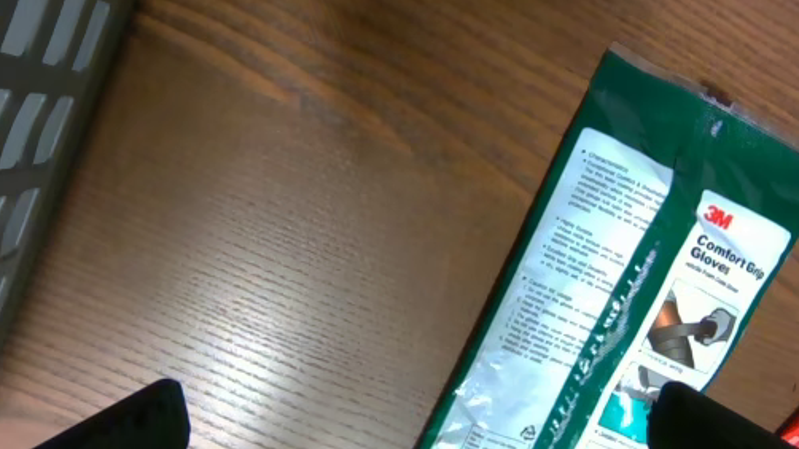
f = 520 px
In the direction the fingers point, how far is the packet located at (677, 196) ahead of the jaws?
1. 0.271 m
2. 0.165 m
2
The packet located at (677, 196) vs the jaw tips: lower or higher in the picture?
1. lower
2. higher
2
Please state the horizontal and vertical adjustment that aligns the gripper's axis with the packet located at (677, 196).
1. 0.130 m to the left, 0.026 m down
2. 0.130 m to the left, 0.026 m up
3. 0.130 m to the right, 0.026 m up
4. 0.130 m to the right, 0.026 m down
4
